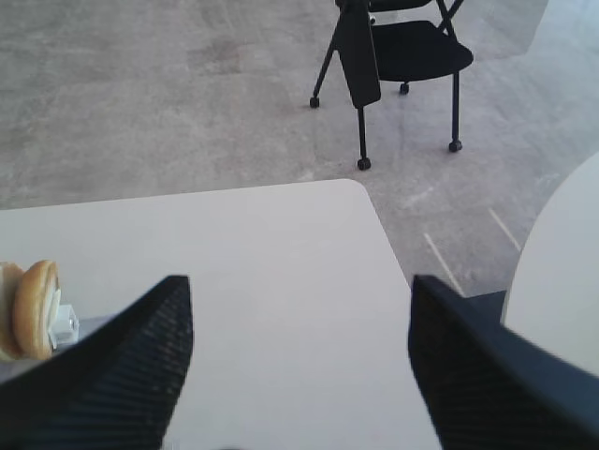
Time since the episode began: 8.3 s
[request] Estimate depth: the black chair at (393, 46). [metres]
[reply] approximately 1.95 m
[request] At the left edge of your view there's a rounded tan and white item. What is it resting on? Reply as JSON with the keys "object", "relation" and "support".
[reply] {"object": "rounded tan and white item", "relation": "on", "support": "white table"}
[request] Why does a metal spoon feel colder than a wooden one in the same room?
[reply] Metal conducts heat away from your hand faster than wood does.
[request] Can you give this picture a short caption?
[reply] White tabletop above a grey floor
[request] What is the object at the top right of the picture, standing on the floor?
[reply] A black chair on casters
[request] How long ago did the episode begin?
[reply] 8.3 s
